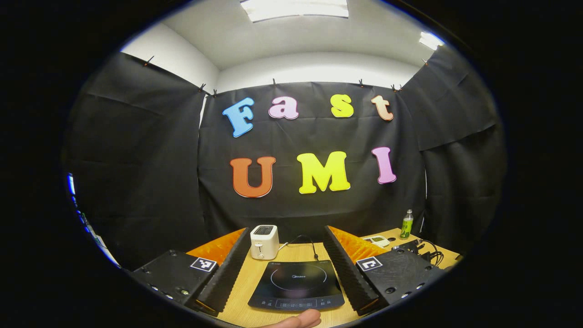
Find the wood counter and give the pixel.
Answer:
(237, 291)

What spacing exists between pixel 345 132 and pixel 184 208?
127.4 centimetres

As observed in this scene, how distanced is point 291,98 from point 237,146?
23.46 inches

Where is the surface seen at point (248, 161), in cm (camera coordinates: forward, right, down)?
(95.4, -28.2, -3.0)

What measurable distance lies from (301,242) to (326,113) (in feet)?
3.465

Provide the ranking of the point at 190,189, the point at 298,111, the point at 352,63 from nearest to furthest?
the point at 190,189, the point at 298,111, the point at 352,63

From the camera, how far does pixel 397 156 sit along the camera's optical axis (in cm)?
85.6

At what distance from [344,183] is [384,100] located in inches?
35.58

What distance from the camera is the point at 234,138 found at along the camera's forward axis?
1.002 m

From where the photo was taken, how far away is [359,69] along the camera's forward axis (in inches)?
46.39

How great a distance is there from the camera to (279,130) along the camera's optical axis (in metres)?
1.003

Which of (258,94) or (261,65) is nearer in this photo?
(258,94)

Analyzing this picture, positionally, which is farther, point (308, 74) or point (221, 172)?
point (308, 74)

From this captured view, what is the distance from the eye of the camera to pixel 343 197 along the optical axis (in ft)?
2.907

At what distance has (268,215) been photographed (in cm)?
87.4

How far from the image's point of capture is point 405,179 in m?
0.794

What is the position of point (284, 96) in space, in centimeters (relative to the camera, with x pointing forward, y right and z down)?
(105.9, -4.4, -64.0)

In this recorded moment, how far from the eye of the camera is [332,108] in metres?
1.028
